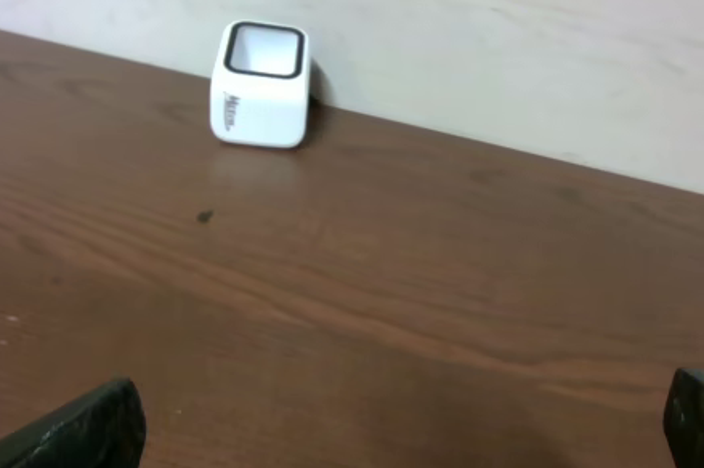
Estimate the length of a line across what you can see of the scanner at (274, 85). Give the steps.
Actual span: about 8.9 cm
Endpoints: (210, 79), (311, 89)
Span in pixels = sqrt((311 - 210)^2 + (89 - 79)^2) = 101 px
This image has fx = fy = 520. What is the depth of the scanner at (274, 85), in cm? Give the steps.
Distance = focal length * actual span / span in pixels = 520 * 8.9 / 101 = 45.8 cm
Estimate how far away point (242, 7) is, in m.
0.56
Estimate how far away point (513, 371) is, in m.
0.31
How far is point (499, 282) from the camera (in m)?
0.38
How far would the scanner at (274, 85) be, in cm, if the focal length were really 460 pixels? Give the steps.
Distance = focal length * actual span / span in pixels = 460 * 8.9 / 101 = 40.5 cm
